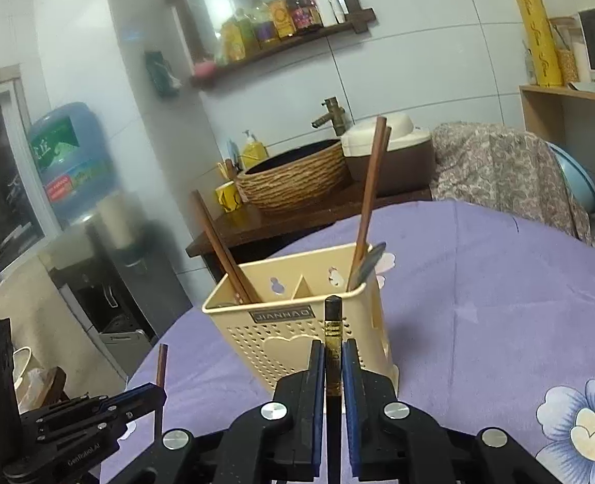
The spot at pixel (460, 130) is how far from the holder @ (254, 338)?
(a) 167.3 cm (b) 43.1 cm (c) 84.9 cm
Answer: (c) 84.9 cm
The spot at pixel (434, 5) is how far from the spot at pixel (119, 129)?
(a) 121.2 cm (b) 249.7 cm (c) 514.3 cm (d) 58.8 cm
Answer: (a) 121.2 cm
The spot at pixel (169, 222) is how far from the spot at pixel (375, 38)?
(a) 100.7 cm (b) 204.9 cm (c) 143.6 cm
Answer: (a) 100.7 cm
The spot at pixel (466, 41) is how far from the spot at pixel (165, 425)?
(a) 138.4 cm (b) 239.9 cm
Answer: (a) 138.4 cm
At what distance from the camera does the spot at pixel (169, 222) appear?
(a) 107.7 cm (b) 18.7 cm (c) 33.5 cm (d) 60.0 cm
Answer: (a) 107.7 cm
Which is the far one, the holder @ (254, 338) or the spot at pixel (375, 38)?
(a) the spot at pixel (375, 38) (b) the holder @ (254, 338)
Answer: (a) the spot at pixel (375, 38)
